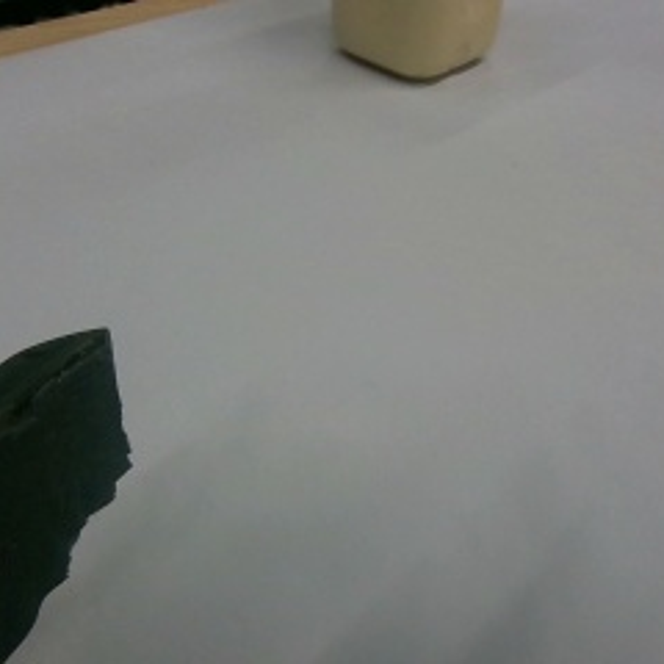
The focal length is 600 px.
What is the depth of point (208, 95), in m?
0.33
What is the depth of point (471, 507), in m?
0.17
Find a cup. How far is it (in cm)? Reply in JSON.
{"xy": [416, 34], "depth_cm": 32.8}
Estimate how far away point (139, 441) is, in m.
0.17
